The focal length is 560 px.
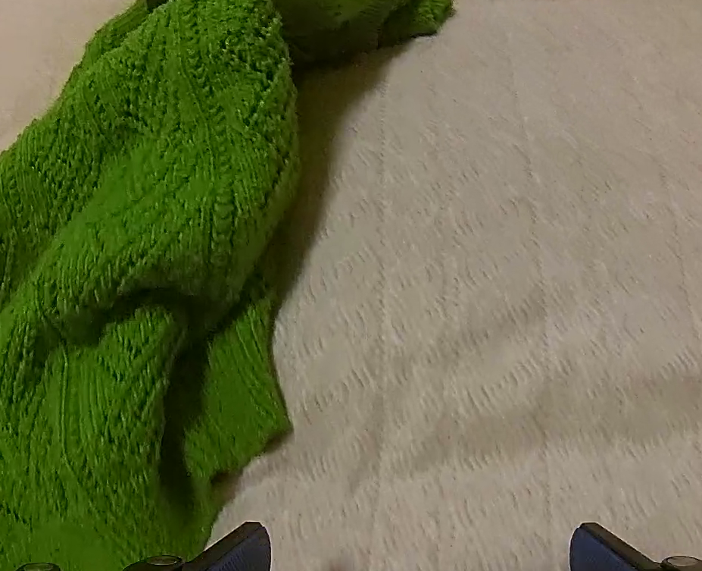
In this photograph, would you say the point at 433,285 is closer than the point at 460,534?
No

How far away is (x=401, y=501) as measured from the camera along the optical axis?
226 millimetres

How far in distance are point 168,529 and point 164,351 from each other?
0.252 ft

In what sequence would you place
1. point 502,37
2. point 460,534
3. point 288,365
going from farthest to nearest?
point 502,37 > point 288,365 > point 460,534

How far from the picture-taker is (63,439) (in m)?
0.224

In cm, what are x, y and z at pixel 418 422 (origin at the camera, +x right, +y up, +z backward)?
(2.9, -5.9, -23.9)

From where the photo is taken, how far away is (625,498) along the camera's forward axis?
209 mm

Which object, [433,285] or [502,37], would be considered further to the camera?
[502,37]

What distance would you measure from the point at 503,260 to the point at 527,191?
43mm

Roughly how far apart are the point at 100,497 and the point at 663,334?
26.2 centimetres

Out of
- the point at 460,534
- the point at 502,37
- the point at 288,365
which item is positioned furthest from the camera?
the point at 502,37

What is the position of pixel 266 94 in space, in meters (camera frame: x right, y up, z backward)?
(-0.039, 0.087, -0.245)

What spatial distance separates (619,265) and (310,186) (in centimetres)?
16.1

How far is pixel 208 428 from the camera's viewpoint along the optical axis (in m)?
0.243

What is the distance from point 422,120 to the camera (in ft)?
1.013

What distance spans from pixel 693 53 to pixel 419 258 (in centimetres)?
23.9

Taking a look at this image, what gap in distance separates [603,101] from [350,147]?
147 mm

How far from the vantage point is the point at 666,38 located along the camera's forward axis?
314 mm

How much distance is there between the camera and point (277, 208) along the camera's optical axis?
0.250 metres

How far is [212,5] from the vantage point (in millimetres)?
246

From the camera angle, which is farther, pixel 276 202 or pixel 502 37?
pixel 502 37

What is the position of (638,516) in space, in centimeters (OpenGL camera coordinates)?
(12.2, -9.4, -20.5)

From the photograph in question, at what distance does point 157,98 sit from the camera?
256 mm
